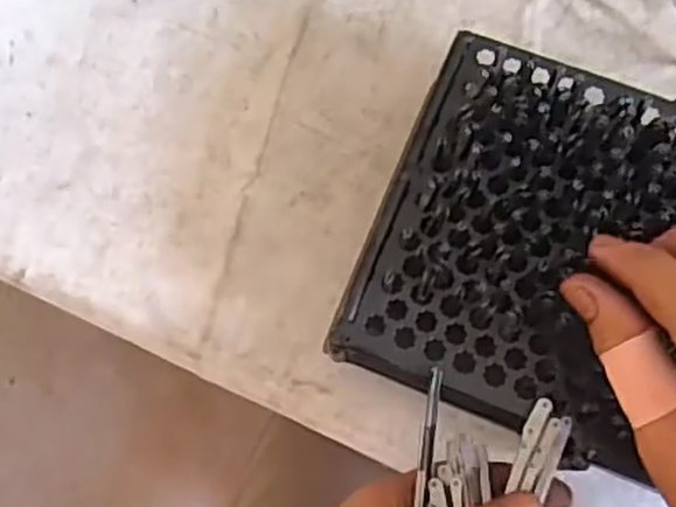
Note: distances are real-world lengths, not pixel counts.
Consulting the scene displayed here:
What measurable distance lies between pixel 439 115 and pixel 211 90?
0.13m

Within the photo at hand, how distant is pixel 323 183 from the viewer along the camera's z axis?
37.9cm

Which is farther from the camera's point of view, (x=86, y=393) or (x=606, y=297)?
(x=86, y=393)

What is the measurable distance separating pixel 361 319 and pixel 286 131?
0.410 ft

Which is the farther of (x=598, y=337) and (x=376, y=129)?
(x=376, y=129)

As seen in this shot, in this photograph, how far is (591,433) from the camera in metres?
0.29

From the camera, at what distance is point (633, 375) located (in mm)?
246

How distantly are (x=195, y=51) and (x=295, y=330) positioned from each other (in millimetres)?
153

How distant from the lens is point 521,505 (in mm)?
268

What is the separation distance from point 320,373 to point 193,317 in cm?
6.3

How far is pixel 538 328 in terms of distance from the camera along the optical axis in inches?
11.65

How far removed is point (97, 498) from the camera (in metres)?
0.92

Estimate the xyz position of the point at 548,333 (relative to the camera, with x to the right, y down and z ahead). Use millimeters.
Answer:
(78, 29, 295)

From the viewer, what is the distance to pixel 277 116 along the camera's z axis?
383 millimetres

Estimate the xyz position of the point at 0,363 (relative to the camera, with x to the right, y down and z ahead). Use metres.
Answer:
(-0.409, 0.132, 0.960)

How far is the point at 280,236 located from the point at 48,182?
0.382 ft

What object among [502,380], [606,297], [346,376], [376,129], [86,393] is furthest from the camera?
[86,393]

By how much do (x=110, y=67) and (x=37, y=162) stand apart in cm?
6.1

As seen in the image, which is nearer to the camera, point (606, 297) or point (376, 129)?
point (606, 297)

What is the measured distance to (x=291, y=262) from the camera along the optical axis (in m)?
0.37

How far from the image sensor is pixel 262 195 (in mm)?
374

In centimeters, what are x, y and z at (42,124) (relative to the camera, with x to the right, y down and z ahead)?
(-14.8, -6.5, 38.8)

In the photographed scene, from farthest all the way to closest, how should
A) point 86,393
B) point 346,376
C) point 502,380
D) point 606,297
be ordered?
point 86,393
point 346,376
point 502,380
point 606,297
